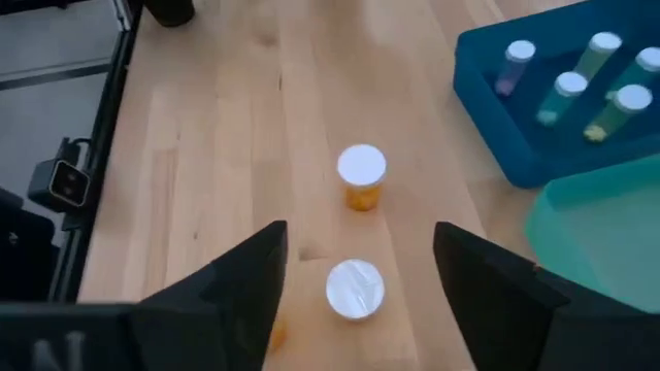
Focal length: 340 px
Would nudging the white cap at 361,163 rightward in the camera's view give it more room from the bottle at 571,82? no
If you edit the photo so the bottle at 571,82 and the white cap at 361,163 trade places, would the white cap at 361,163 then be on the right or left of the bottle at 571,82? right
